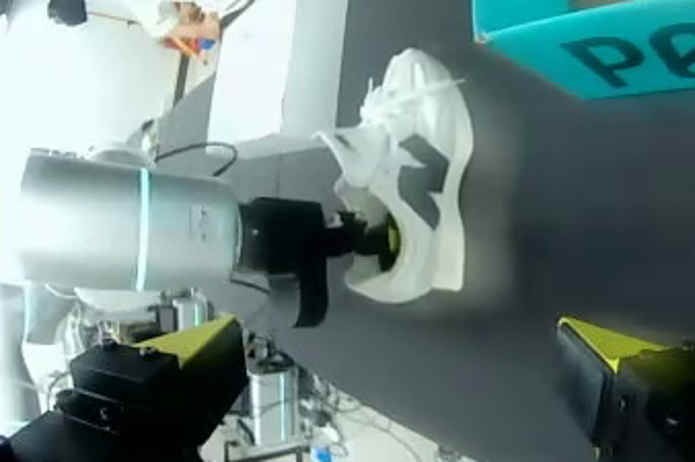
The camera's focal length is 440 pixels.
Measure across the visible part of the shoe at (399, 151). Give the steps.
Physical span ~ 25.5 cm
Edges: (385, 73), (425, 293)
Apparent span = sqrt((425 - 385)**2 + (293 - 73)**2) = 224 px
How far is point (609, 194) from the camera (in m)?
0.354
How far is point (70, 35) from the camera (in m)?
3.398
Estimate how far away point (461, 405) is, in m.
0.443
